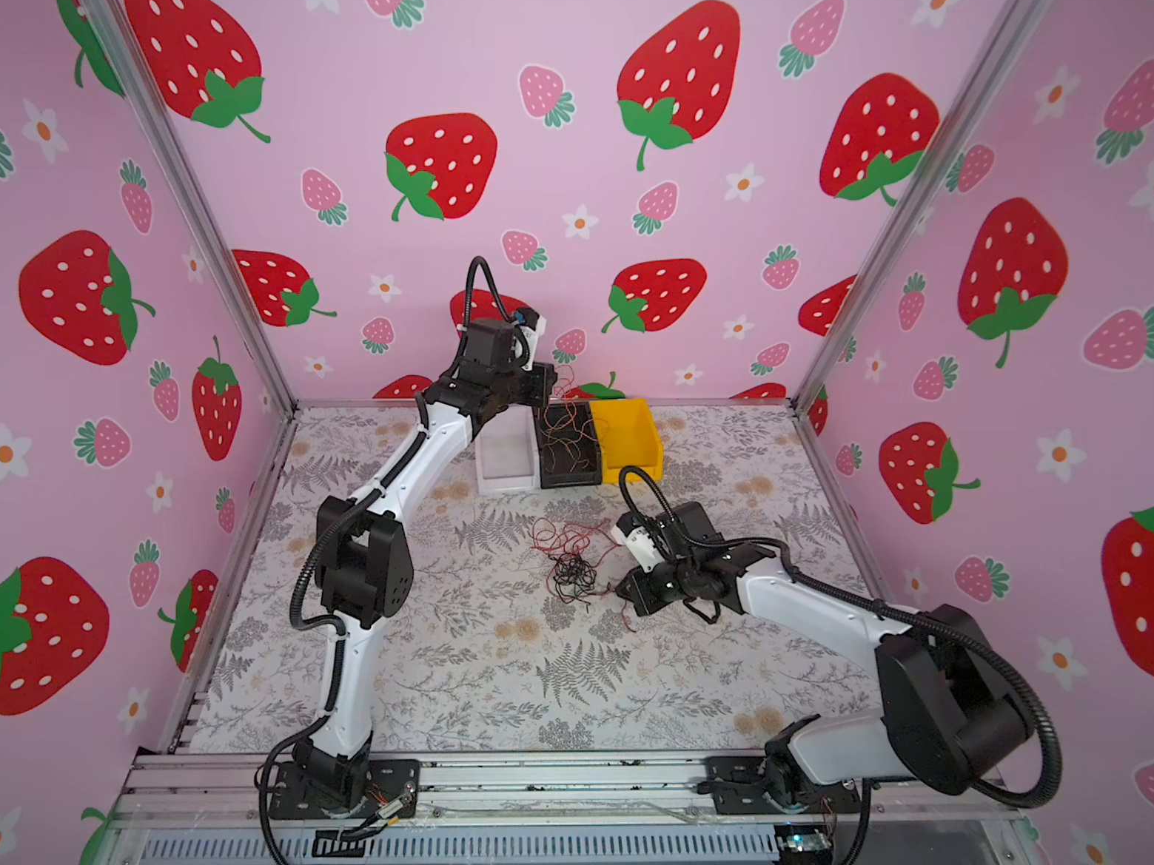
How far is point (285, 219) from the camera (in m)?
0.944
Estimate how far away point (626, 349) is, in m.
1.164
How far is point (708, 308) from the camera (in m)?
1.088
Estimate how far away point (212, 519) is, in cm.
99.6
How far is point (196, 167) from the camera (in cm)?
87.4
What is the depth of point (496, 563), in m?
0.984
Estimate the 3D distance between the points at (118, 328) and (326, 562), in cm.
48.5
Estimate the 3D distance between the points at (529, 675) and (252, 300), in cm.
87.1
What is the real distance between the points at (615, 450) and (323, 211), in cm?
69.2
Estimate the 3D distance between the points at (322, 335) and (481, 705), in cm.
77.5
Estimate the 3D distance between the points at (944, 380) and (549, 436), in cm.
68.1
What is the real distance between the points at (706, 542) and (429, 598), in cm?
48.2
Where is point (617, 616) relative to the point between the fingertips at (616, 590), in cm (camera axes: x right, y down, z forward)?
0.8, 5.3, 3.0
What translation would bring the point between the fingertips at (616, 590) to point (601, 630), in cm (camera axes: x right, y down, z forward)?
-2.2, 7.2, 1.7
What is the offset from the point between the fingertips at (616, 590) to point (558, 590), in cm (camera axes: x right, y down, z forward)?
-9.0, 1.4, 5.6
